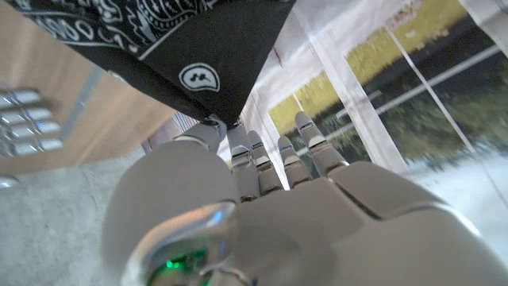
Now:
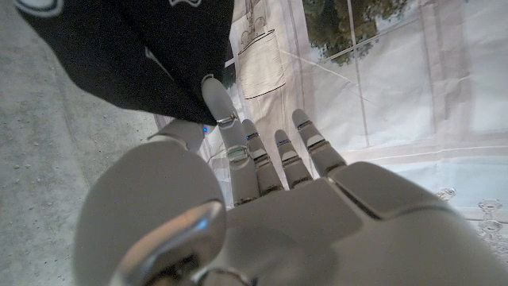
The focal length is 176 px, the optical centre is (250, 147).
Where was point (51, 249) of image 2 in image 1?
out of view
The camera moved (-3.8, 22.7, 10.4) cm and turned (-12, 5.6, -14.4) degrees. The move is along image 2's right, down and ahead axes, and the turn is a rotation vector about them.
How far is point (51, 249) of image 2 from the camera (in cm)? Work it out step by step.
Match in image 1: out of view, so can't triangulate
Depth by eye ≈ 47.5 cm
